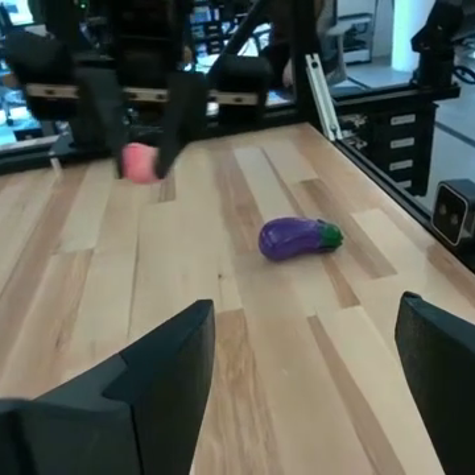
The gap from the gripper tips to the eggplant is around 27.6 cm.
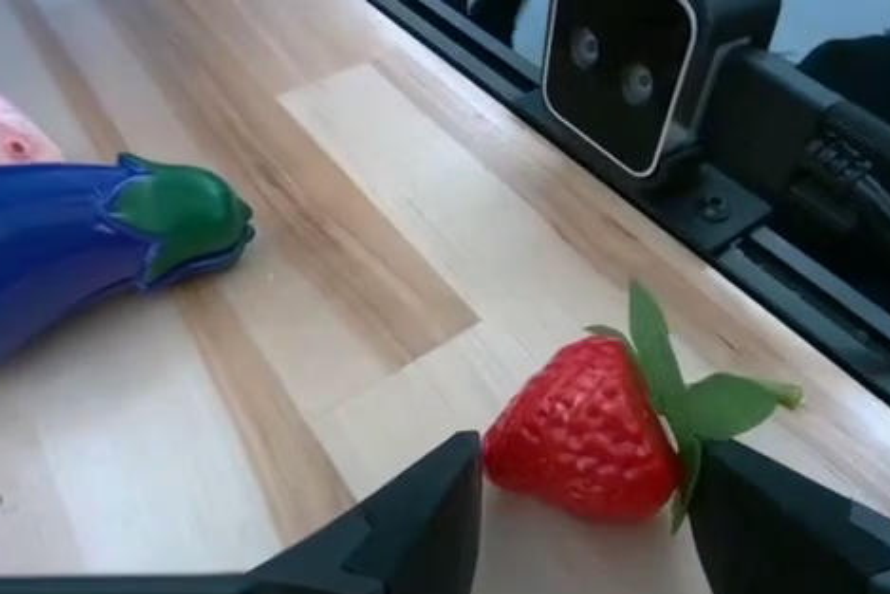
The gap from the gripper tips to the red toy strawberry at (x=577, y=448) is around 0.5 cm.
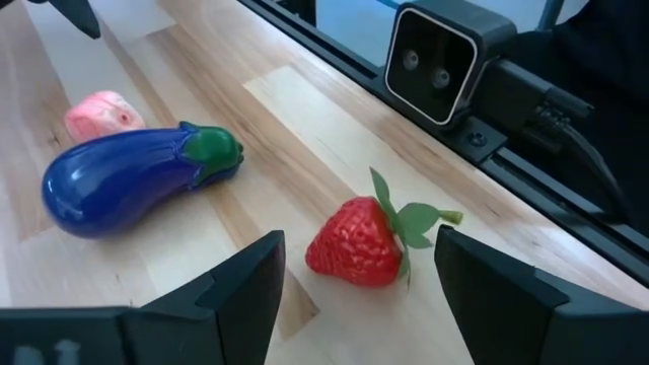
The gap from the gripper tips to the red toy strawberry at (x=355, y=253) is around 0.7 cm.
